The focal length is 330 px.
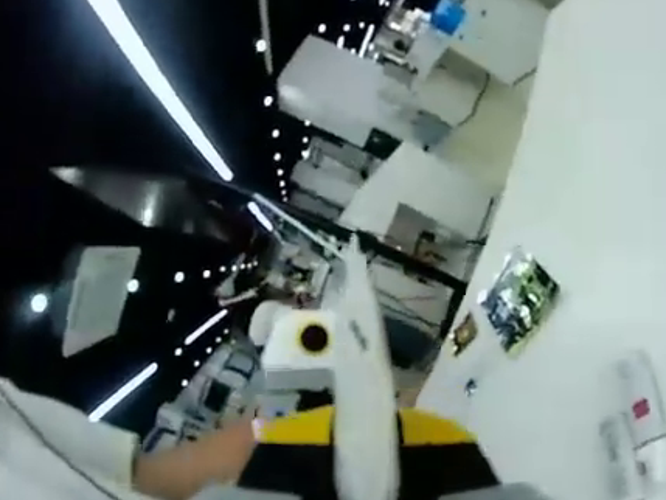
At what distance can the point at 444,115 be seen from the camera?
3343mm

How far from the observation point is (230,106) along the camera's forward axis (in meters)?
3.92

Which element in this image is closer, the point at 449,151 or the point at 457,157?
the point at 457,157

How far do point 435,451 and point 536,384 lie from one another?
1.023ft

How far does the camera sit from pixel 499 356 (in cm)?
38.2

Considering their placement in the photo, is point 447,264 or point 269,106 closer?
point 447,264

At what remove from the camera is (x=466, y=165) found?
109.38 inches

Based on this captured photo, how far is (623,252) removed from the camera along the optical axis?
24.1 centimetres

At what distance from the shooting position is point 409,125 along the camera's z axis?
13.932 feet

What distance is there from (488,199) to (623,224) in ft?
6.37

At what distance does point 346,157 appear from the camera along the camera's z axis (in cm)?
475.9

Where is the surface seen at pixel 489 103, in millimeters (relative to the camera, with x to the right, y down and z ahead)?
(1565, -1543, 2820)

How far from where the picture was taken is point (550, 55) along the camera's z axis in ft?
1.79

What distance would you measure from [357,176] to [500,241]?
449.2 cm

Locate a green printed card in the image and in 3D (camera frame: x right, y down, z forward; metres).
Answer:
[519, 298], at (0.257, 0.066, 0.394)

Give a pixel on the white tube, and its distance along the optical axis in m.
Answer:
(364, 410), 0.084 m

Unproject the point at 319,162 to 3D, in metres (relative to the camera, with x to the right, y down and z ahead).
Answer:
(-0.226, -1.326, 4.799)

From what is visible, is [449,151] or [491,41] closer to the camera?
[491,41]

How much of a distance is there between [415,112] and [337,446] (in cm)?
426.0
